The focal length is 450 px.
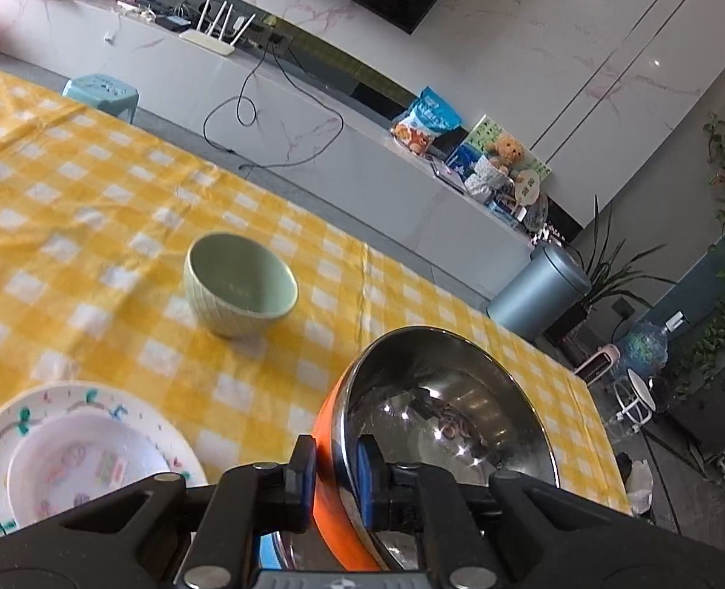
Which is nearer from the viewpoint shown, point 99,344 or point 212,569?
point 212,569

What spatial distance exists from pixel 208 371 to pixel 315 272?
0.213 meters

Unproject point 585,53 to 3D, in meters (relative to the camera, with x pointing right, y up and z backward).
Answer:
(0.918, 1.010, -1.509)

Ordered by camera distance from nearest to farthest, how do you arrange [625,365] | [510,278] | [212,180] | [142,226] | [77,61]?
[142,226] → [212,180] → [77,61] → [510,278] → [625,365]

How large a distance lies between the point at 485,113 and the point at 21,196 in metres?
1.717

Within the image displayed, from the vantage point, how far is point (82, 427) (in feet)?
0.711

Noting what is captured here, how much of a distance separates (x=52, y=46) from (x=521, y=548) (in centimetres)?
192.3

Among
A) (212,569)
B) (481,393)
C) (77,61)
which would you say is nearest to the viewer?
(212,569)

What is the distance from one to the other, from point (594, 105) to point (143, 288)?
75.64 inches

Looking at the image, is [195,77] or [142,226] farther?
[195,77]

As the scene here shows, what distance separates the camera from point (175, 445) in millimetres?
251

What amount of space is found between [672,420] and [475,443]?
326.9 cm

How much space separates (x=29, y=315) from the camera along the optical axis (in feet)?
0.864

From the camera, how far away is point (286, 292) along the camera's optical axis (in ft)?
1.264

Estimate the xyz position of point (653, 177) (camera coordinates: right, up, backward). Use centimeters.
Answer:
(139.6, 59.4, -180.3)

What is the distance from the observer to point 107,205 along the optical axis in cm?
39.2

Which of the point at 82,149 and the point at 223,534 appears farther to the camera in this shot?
the point at 82,149

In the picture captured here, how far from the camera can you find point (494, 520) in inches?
3.33

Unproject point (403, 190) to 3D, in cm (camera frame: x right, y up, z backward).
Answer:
(15.0, 38.5, -164.3)

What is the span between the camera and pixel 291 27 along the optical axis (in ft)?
4.982

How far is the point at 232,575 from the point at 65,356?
0.912 feet

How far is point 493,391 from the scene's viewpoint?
213 millimetres

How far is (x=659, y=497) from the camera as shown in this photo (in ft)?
5.678
